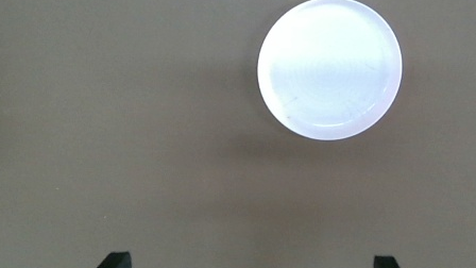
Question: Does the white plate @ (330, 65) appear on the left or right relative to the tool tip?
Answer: right

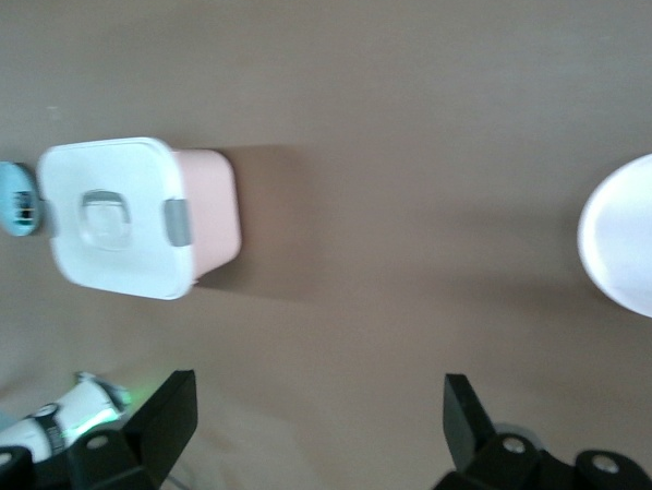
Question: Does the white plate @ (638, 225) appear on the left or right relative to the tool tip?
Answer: right

